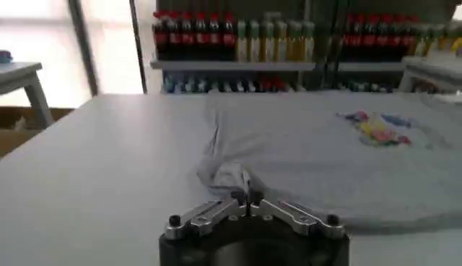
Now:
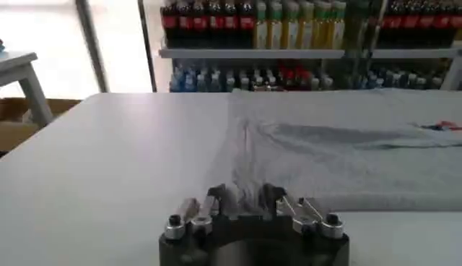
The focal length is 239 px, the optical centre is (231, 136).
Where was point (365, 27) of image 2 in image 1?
[330, 44]
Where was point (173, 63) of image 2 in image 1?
[163, 75]
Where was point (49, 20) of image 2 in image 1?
[47, 35]
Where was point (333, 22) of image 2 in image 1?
[304, 39]
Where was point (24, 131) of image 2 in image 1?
[19, 137]
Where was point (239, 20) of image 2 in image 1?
[222, 37]
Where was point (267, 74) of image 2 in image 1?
[248, 85]
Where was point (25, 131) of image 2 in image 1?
[21, 136]
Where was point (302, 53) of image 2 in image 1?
[279, 65]
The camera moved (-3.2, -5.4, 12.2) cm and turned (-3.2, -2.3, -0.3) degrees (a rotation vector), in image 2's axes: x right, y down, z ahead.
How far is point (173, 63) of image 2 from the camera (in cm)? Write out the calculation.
Match in image 1: (163, 75)
Lens distortion: small
With the camera's turn undone = (163, 75) rotated by (3.2, 2.3, 0.3) degrees = (173, 61)
Shift in y = 61 - 63 = -2 px, too small to triangulate
Estimated depth ≈ 144.1 cm
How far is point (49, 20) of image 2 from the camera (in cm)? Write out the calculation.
Match in image 1: (47, 35)
Lens distortion: small
With the camera's turn undone = (47, 35) rotated by (3.2, 2.3, 0.3) degrees = (58, 21)
Shift in x = 58 - 49 = 9 px, too small to triangulate
Estimated depth ≈ 168.0 cm
